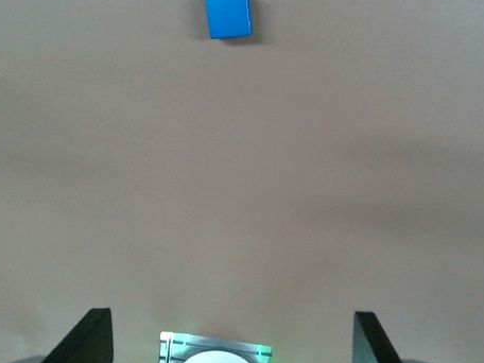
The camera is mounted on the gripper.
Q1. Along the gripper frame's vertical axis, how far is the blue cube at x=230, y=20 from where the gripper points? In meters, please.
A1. up 0.199 meters

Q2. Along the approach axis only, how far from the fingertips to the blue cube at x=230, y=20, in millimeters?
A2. 347 millimeters

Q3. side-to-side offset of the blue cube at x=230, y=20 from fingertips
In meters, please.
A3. left 0.026 meters

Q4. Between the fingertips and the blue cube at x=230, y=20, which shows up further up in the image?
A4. the blue cube at x=230, y=20

